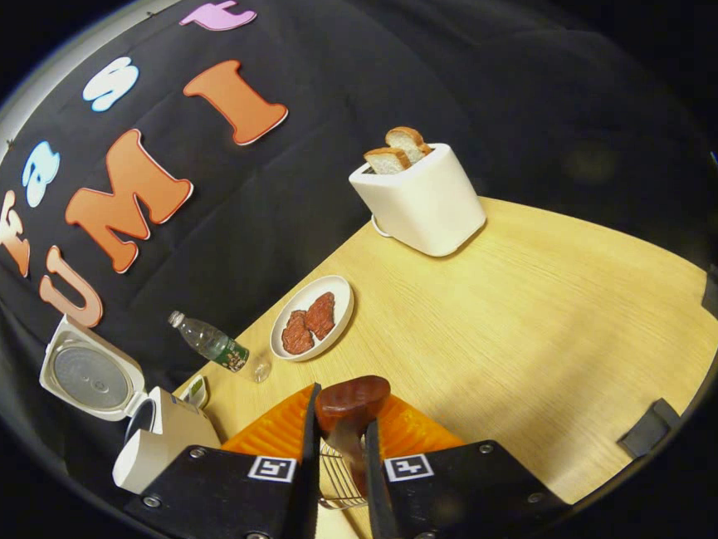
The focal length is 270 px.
Tell me the distance between the camera and the white plate at (339, 297). Tell me briefly.
0.490 metres.
Is the spot at (240, 156) set back farther from the camera than the spot at (184, 319)?
Yes
Compared to the wooden spoon at (353, 401), how much farther from the lens is the white toaster at (422, 193)? Tell me briefly.
Roughly 0.212 metres.
So how much further back is the spot at (226, 354) than the light wood table at (551, 313), then? Tell me briefly.
Just about 0.191 metres.
Need to know the nearer one: the spot at (518, 299) or the spot at (282, 176). Tell me briefly.
The spot at (518, 299), by the look of it.
I need to know: is the spot at (303, 405) over 0.05 metres from the camera?
Yes
